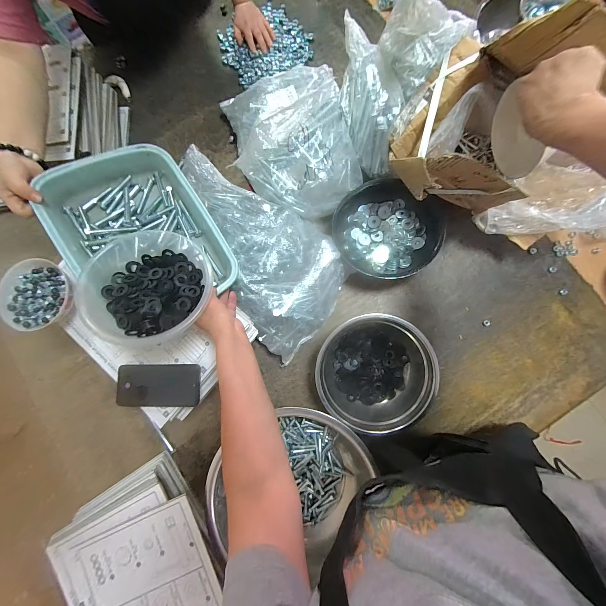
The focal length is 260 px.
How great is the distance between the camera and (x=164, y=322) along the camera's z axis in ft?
1.331

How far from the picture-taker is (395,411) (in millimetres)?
569

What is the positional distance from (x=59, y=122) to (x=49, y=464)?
659mm

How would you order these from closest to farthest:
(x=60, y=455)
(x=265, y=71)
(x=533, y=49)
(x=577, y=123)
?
(x=577, y=123) → (x=533, y=49) → (x=60, y=455) → (x=265, y=71)

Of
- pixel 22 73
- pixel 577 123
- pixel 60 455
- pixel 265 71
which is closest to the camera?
pixel 577 123

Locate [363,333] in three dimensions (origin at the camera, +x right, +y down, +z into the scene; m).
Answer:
(0.138, 0.070, 0.591)

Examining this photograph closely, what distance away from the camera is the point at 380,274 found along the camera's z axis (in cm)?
60.4

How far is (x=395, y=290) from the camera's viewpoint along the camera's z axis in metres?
0.621

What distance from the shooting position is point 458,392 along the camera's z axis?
1.915 ft

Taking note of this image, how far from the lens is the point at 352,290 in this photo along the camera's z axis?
631 millimetres

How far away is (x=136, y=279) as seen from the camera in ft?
1.396

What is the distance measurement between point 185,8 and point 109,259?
2.281 ft

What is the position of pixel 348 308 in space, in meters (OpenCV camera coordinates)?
(0.110, 0.014, 0.632)

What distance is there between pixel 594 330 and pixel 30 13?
1194 mm

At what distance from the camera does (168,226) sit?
19.04 inches

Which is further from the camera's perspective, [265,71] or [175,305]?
[265,71]

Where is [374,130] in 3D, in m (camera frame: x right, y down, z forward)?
(0.150, -0.362, 0.546)

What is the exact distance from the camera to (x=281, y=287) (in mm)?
557

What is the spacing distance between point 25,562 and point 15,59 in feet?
2.581

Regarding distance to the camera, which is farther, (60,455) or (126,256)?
(60,455)

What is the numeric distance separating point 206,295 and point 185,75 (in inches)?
25.21

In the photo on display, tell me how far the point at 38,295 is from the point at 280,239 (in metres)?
0.438

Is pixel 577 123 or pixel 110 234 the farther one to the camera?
pixel 110 234
